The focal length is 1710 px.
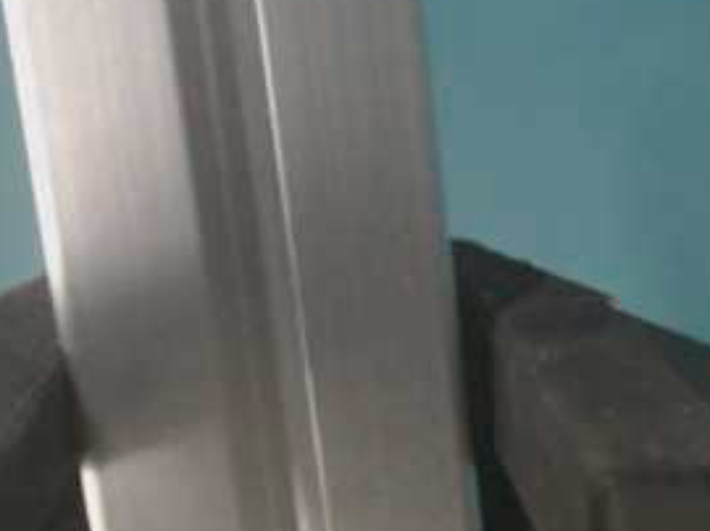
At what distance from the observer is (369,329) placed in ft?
0.388

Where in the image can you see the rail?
(209, 67)

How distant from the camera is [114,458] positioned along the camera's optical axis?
120 mm

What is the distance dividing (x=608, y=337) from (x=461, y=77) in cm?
40.8

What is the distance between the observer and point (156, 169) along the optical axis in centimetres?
11.4

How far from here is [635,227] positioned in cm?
53.1

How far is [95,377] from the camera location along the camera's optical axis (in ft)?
0.387

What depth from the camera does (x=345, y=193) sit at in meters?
0.116

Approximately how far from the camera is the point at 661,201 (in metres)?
0.529

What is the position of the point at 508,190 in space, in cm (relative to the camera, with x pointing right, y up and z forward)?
(4.7, 2.3, 52.7)

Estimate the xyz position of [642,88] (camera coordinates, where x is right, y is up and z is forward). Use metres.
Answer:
(0.087, 0.054, 0.520)

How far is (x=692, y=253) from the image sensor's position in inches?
21.02

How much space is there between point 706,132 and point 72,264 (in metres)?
0.429
